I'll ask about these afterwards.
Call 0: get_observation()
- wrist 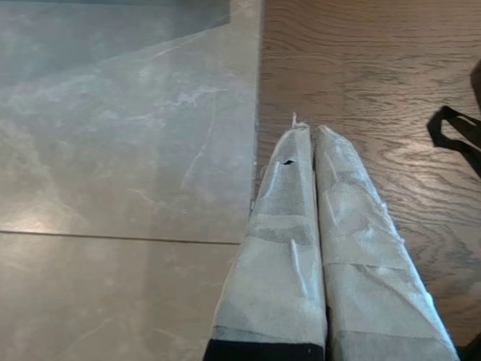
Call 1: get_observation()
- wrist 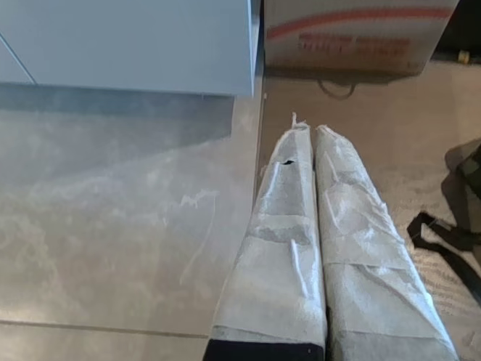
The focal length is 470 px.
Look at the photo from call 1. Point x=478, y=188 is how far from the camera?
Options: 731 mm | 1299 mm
731 mm
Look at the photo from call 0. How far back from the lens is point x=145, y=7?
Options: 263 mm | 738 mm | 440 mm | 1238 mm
738 mm
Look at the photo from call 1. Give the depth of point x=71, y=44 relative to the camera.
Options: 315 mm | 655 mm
655 mm
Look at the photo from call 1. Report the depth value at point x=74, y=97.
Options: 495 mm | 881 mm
881 mm
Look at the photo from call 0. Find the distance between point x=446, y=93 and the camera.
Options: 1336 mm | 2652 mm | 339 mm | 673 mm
673 mm
